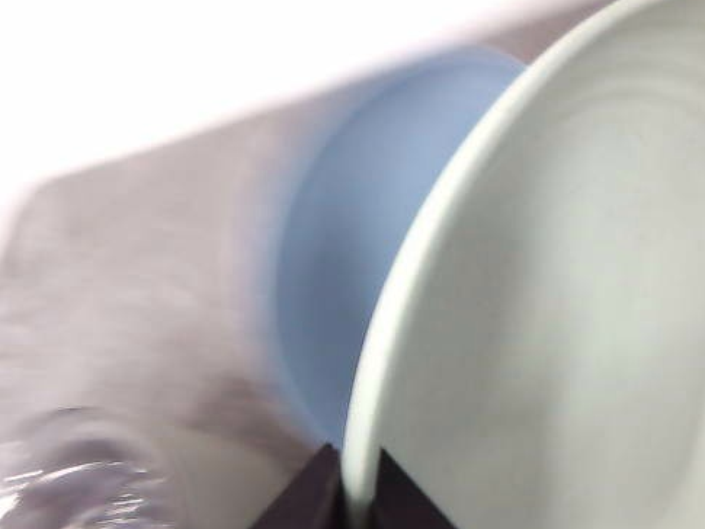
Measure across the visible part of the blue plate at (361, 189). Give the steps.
True span: about 15.9 cm
Edges: (280, 386), (442, 54)
Span in the image = sqrt((442 - 280)^2 + (386 - 54)^2) = 369 px
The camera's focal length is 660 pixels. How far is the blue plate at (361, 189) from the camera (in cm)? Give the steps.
Distance = focal length * true span / span in the image = 660 * 15.9 / 369 = 28.4 cm
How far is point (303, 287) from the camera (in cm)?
29.3
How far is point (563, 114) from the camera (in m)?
0.138
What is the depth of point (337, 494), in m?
0.105
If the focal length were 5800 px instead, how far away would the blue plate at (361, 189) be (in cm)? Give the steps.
Distance = focal length * true span / span in the image = 5800 * 15.9 / 369 = 249.9 cm
